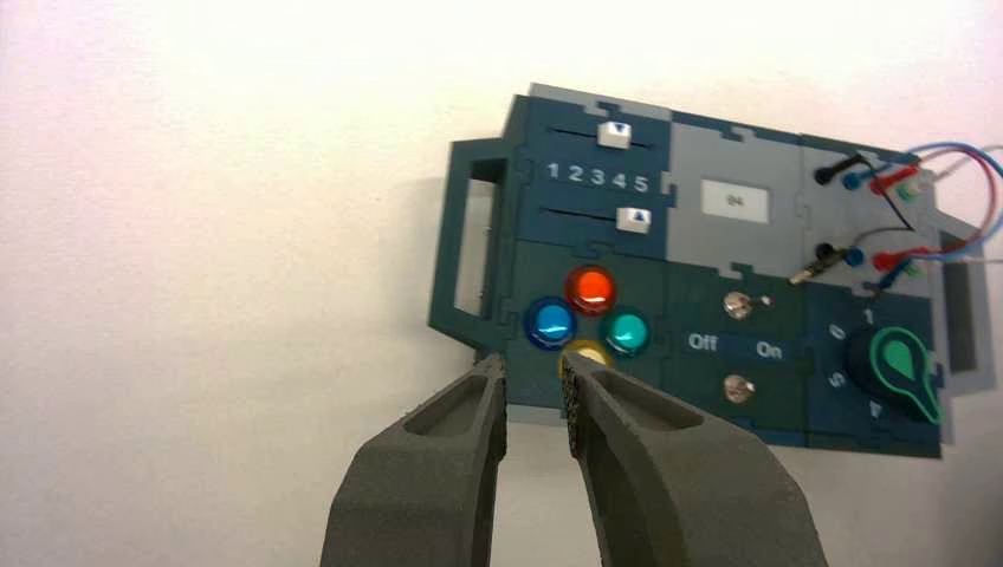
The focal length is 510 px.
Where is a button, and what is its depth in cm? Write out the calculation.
Position in the image: (590, 288)
Endpoints: (565, 289), (615, 289)
Size in the image = 615 - 565 = 50 px
Real size ~ 3.0 cm
Distance from the camera = focal length * real size / size in the image = 510 * 3.0 / 50 = 30.6 cm
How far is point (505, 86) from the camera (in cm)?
43.1
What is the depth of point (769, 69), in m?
0.48
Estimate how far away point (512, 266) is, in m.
0.32
